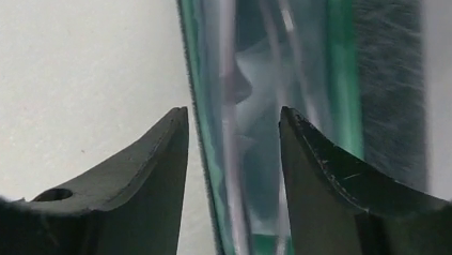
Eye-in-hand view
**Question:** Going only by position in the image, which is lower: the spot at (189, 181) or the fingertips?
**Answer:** The spot at (189, 181).

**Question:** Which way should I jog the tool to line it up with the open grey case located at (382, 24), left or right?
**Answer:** right

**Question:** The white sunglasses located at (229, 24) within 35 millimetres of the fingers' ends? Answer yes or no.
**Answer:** No

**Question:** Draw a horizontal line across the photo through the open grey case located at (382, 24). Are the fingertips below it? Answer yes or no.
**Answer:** Yes.

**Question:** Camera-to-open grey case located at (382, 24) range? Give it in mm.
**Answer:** Approximately 101 millimetres.

